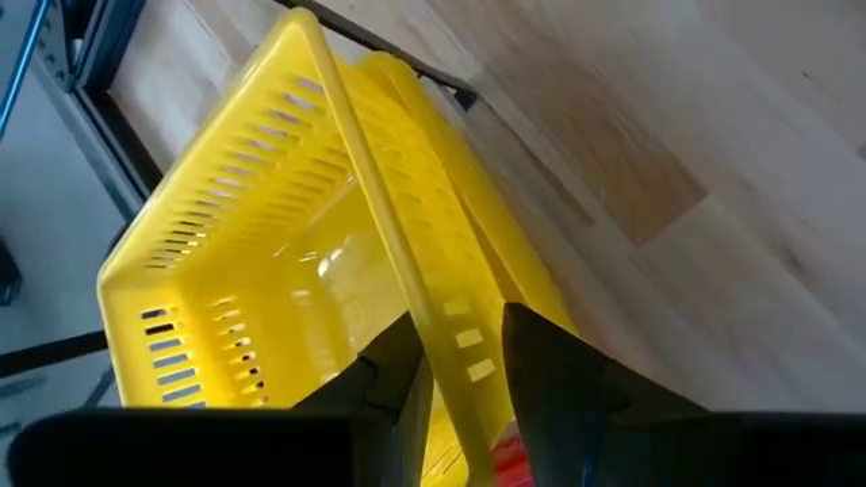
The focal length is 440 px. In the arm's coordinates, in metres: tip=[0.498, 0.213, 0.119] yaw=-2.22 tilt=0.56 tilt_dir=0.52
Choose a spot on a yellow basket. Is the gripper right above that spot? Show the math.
Yellow basket: pixel (305, 234)
Spot straight below the gripper: (476, 323)
Offset right in the picture: about -0.133 m
Offset up in the picture: about 0.008 m
Picture right, in the arm's axes = (cos(yaw), sin(yaw)) = (cos(-2.22), sin(-2.22)) = (-0.605, -0.797)
Picture up, in the arm's axes = (-sin(yaw), cos(yaw)) = (0.797, -0.605)
Move = offset right * picture right + offset up * picture up = -0.133 * (-0.605, -0.797) + 0.008 * (0.797, -0.605) = (0.087, 0.101) m
Target = tip + move = (0.498, 0.213) + (0.087, 0.101) = (0.585, 0.314) m
Distance to move = sqrt(0.087^2 + 0.101^2) = 0.133 m
Lined up (within 0.02 m)? 0.133 >= 0.02, so no
